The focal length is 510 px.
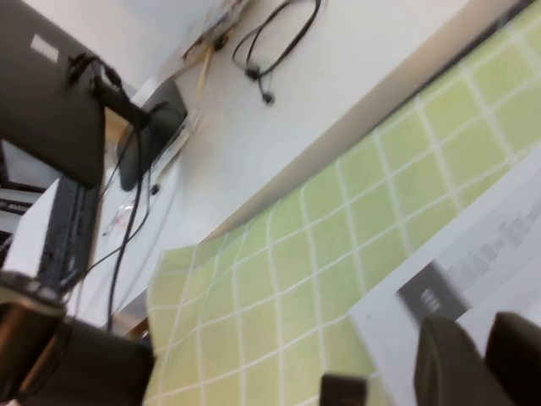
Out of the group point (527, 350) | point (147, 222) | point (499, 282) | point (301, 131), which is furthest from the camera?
point (147, 222)

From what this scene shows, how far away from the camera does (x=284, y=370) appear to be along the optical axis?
1.118ft

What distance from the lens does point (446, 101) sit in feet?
1.127

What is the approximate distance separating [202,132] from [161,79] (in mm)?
291

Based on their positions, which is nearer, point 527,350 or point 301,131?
point 527,350

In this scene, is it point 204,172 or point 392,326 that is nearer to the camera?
point 392,326

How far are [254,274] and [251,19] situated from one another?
43.2 cm

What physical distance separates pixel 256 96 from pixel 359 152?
0.231 meters

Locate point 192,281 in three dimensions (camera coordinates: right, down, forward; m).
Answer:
(-0.072, 0.062, 0.481)

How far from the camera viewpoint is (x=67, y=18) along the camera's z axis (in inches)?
35.86

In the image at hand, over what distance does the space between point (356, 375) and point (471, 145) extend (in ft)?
0.501

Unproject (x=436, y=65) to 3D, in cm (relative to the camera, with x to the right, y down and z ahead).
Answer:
(13.7, -12.2, 42.1)

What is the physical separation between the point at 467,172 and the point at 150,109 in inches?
24.70

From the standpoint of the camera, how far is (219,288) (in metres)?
0.429

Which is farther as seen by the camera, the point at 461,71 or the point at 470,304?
the point at 461,71

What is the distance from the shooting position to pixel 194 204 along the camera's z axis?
1.897ft

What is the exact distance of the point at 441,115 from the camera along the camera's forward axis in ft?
1.119

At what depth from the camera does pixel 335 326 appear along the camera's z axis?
1.072 ft

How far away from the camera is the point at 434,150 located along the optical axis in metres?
0.332

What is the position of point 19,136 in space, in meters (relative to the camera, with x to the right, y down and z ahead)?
(-0.250, -0.079, 0.520)

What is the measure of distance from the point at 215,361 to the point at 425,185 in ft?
0.661

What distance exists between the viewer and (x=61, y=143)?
574 mm

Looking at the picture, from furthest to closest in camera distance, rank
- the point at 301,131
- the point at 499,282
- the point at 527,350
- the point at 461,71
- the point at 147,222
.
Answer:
the point at 147,222 > the point at 301,131 > the point at 461,71 > the point at 499,282 > the point at 527,350
